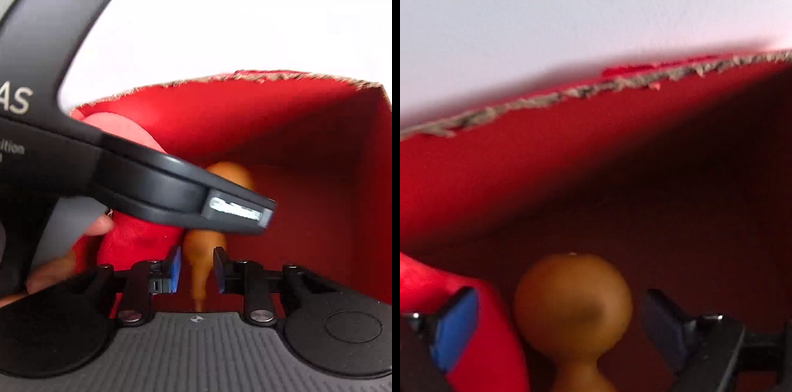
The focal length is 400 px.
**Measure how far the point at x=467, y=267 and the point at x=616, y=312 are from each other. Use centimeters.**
~9.1cm

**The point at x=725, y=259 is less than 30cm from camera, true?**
yes

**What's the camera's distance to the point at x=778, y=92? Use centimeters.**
~18.7cm

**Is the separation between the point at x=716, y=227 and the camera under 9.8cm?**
no

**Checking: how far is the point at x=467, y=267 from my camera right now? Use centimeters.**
~21.2cm

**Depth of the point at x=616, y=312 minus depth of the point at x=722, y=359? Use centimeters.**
~9.3cm

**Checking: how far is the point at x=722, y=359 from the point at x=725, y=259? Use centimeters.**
~16.3cm

